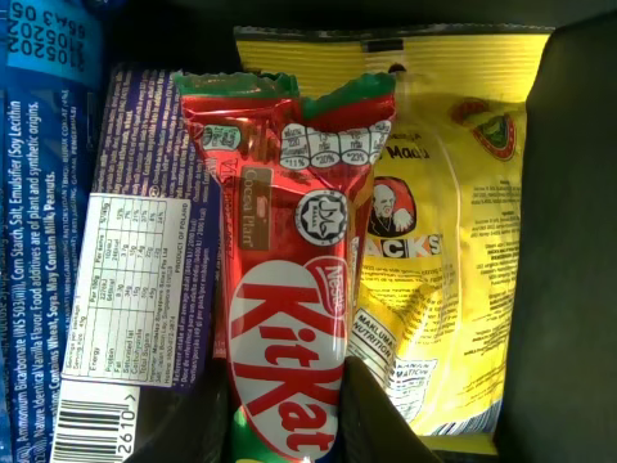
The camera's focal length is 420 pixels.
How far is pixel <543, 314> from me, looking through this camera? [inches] 5.8 in.
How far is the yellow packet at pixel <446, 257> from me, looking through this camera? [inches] 4.9 in.
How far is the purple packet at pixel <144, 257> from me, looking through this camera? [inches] 3.4 in.
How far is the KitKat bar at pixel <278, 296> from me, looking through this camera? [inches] 2.9 in.
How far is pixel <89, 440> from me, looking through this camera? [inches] 3.2 in.
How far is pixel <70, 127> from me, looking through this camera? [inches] 3.3 in.
